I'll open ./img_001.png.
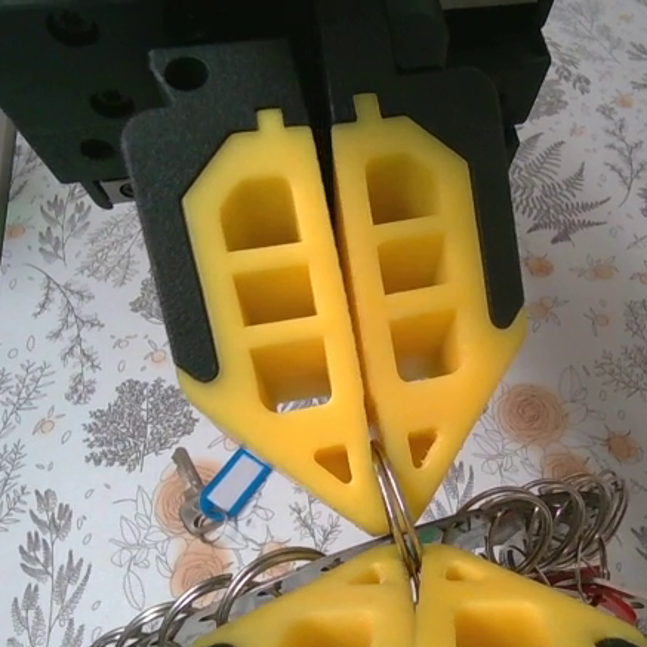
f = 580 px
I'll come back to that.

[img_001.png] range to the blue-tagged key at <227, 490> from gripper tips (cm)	23.8
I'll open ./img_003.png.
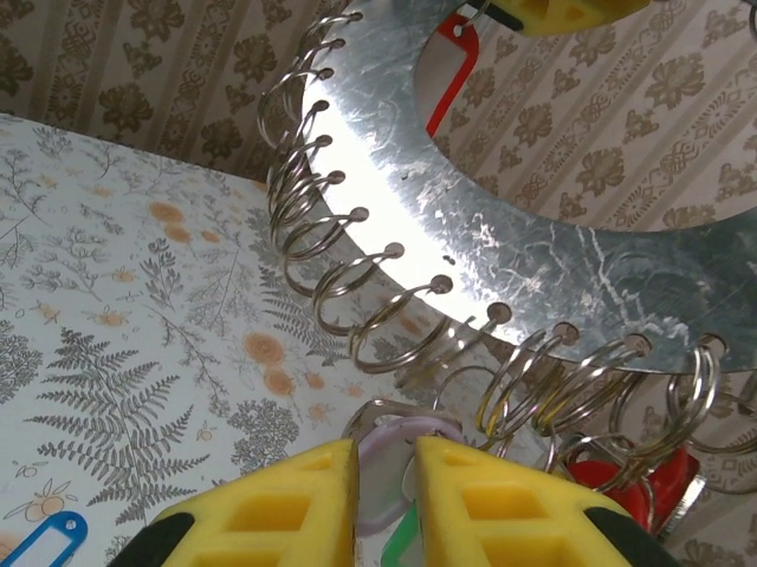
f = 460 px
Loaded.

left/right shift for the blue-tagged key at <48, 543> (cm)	17.3 to the left
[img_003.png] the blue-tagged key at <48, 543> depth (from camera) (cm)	23.7
